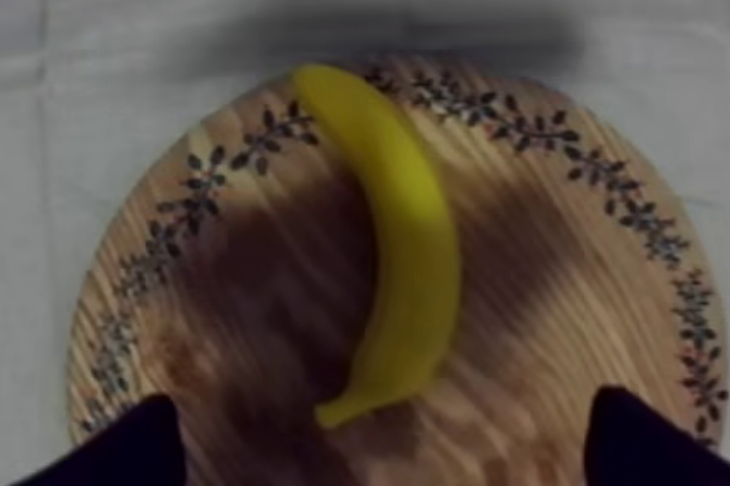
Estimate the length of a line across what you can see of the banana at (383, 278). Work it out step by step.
True size ≈ 12.5 cm
Edge pixels: (371, 87), (392, 403)
Apparent size = sqrt((392 - 371)^2 + (403 - 87)^2) = 317 px
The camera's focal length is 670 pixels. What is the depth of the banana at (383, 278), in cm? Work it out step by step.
Depth = focal length * true size / apparent size = 670 * 12.5 / 317 = 26.4 cm
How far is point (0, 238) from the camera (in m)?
0.260
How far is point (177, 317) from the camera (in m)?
0.268
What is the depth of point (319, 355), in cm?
28.2
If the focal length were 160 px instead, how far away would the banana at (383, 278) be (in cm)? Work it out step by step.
Depth = focal length * true size / apparent size = 160 * 12.5 / 317 = 6.3 cm
